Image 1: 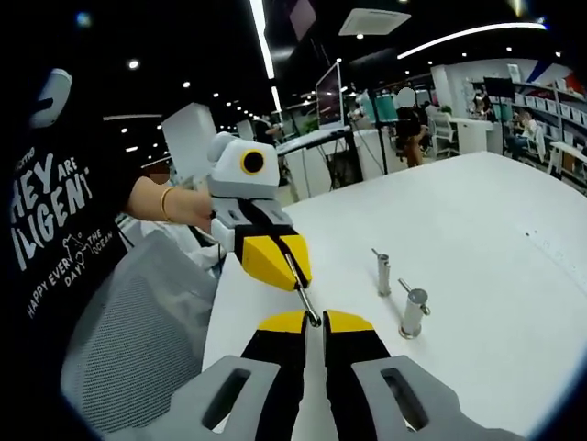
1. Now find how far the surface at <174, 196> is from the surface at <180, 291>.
approx. 0.168 metres
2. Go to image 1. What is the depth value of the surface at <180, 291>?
approx. 0.279 metres
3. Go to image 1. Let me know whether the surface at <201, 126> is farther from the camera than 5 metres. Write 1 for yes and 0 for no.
0
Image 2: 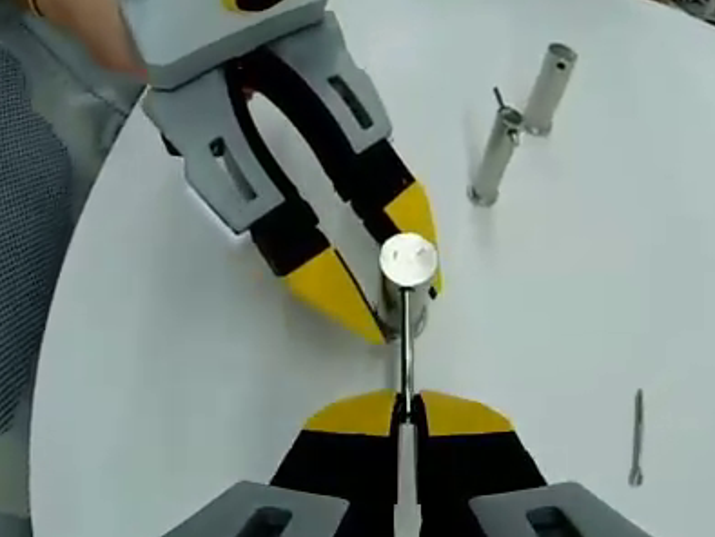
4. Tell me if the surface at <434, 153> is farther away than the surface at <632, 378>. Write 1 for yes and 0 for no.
1
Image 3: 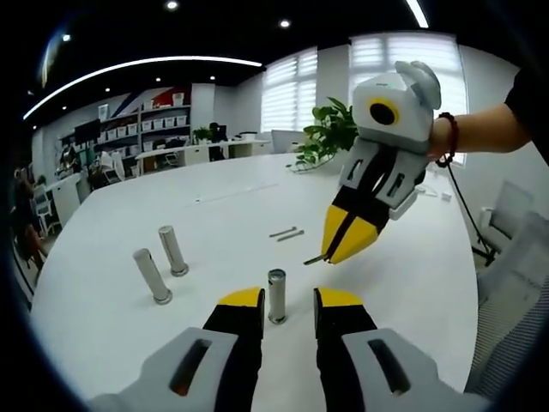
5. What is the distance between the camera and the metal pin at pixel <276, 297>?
approx. 0.135 metres
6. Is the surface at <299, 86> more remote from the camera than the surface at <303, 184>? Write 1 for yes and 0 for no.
1
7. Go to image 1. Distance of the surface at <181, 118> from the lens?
approx. 3.125 metres
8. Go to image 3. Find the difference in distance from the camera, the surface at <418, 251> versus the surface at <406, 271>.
approx. 0.042 metres
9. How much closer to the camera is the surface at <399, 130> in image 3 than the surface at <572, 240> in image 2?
0.075 metres
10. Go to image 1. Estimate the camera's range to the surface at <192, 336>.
approx. 0.241 metres
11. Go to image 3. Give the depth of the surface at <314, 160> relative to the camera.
approx. 0.685 metres
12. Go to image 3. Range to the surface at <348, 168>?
approx. 0.169 metres
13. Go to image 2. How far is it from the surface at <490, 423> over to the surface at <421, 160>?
approx. 0.172 metres
